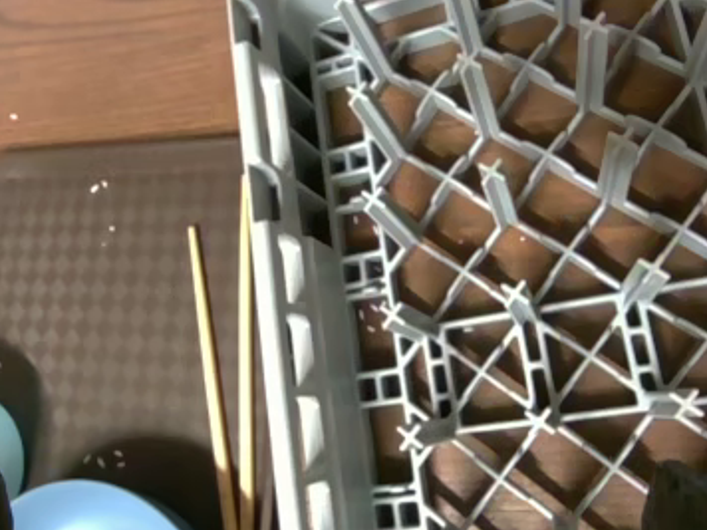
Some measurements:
Q1. Estimate the camera's range to point x=431, y=26. I need it in mm. Roughly is fine. Tell me briefly.
A1. 389 mm from the camera.

Q2. Judging from the image, how far is point x=644, y=80 from point x=298, y=187 in mm? Roughly is fine. Tell me briefly.
A2. I'd say 190 mm.

Q3. I need to know: is point x=491, y=290 nearer the camera than point x=316, y=459 is?
A3. No

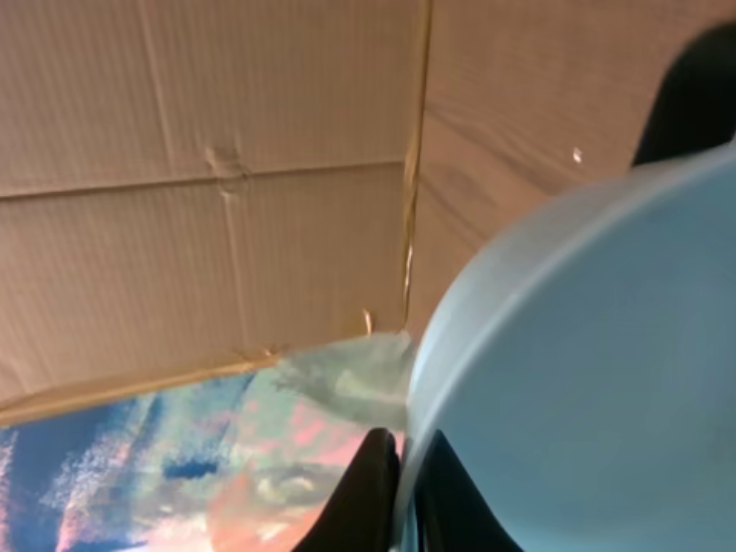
Q4. Estimate the camera's range to point x=359, y=91. I need it in mm. Roughly is fine. Tell me briefly.
A4. 433 mm from the camera.

Q5. Judging from the image, how far is point x=65, y=302 from point x=324, y=417 in mm? Roughly is fine. Tell me briefly.
A5. I'd say 332 mm.

Q6. I need to know: is point x=269, y=321 nearer the camera than point x=324, y=417 is?
A6. Yes

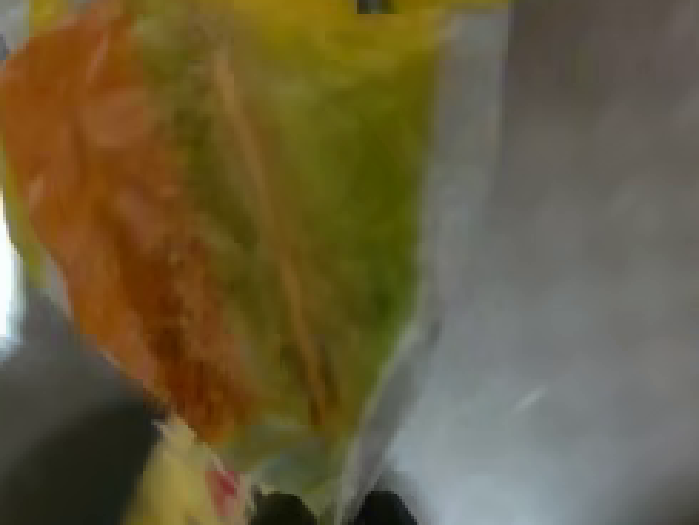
Q7. Estimate the camera's range to point x=554, y=278. I need it in mm. Roughly is fine. Tell me briefly.
A7. 200 mm from the camera.

Q8. Judging from the image, how far is point x=537, y=67 from point x=21, y=483 in mm? Roughly is fine. Tell me briefly.
A8. I'd say 143 mm.

Q9. I need to know: is point x=537, y=67 nearer the camera than point x=283, y=515 is?
A9. No

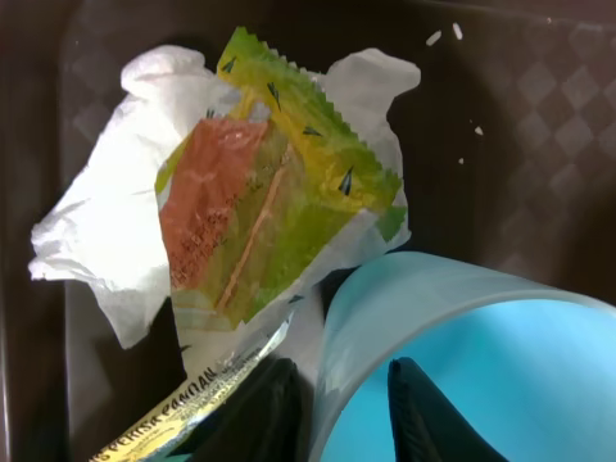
Q10. Estimate the camera's range to point x=134, y=121. I need it in mm. Roughly is fine. Tell me briefly.
A10. 122 mm from the camera.

Q11. Judging from the image, how far is point x=294, y=273 from point x=162, y=313 in mm? Roughly is fine. Tell me briefly.
A11. I'd say 76 mm.

Q12. I need to know: is point x=162, y=313 nearer the camera than point x=294, y=273 is?
A12. No

